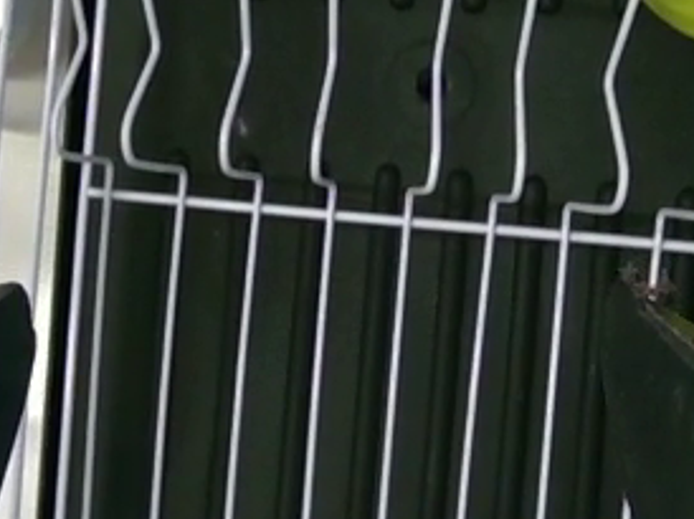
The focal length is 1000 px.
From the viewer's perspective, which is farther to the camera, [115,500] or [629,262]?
[115,500]

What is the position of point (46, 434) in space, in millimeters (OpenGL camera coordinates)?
(-125, -72, -419)

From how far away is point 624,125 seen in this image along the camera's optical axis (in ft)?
1.211

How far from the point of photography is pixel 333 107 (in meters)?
0.392

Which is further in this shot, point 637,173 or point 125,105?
point 125,105

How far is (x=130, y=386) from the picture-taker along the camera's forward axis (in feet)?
1.327

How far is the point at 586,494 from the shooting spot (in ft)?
1.236

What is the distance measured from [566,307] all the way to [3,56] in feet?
0.749

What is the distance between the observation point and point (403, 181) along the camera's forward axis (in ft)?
1.268

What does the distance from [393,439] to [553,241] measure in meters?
0.096

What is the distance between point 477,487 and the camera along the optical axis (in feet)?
1.256

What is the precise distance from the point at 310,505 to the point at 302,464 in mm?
16

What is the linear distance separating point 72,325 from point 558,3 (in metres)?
0.228

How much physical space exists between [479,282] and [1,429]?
255 millimetres

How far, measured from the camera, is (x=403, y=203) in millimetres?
383

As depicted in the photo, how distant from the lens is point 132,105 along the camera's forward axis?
39.4 centimetres

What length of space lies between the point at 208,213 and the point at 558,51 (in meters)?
0.148

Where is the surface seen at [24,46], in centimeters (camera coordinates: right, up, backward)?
(-14.7, 9.7, -44.6)

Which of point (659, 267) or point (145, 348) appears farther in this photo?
point (145, 348)

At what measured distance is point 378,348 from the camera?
0.384 metres

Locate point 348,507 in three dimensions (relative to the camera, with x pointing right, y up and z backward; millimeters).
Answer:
(0, -95, -392)
